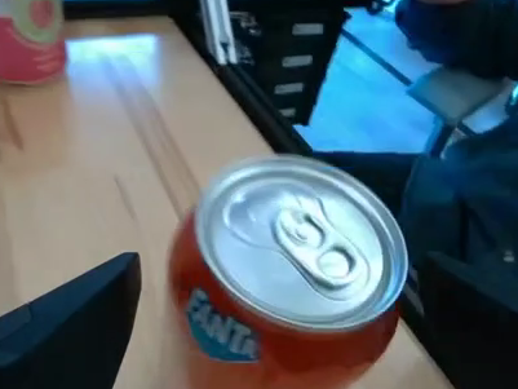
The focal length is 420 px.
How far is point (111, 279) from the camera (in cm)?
8.8
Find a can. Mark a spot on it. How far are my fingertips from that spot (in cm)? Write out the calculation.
Where the fingertips would meet: at (272, 270), depth ~ 11.0 cm
Can: at (288, 255), depth ~ 10.2 cm
Ahead = object depth - fingertip depth = 10.2 - 11.0 = -0.8 cm
Right of the fingertips ~ 0.3 cm
Down from the fingertips ~ -0.5 cm
Straight-line distance = sqrt(ahead**2 + right**2 + down**2) = sqrt((-0.8)**2 + 0.3**2 + (-0.5)**2) = 1.0 cm
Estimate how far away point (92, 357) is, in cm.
8.0
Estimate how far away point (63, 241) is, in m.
0.23
